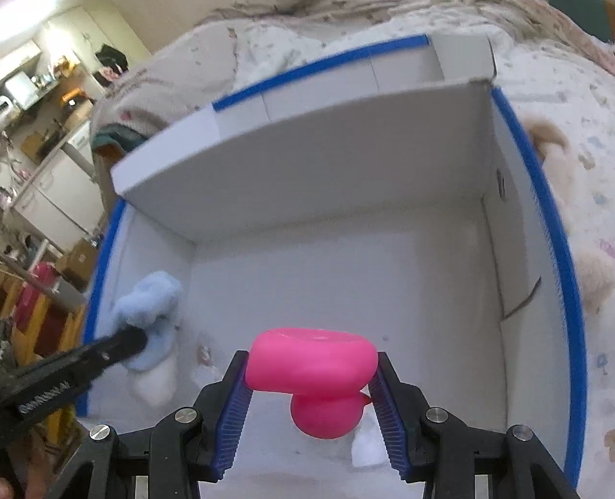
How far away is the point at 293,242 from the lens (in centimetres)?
29.0

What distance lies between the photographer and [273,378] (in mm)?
90

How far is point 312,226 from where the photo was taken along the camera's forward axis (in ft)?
0.947

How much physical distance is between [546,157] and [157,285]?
372 millimetres

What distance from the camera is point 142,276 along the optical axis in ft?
0.897

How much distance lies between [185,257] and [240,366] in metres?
0.272

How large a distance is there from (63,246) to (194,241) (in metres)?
2.361

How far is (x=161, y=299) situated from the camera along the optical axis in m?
0.178

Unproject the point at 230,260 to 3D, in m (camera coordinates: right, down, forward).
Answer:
(-0.084, 0.011, 0.318)

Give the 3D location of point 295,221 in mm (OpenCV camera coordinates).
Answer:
(-12, -28, 295)

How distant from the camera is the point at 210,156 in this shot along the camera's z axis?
216 millimetres

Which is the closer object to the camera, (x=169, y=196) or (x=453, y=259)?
(x=453, y=259)

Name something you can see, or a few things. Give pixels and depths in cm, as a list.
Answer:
- smooth pink squishy toy (312,360): 8.9 cm

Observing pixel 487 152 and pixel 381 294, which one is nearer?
pixel 487 152

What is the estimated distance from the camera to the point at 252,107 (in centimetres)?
40.8

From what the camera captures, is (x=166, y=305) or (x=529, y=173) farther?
(x=166, y=305)

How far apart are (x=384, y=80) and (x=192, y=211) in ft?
0.942

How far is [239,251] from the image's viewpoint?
1.038ft
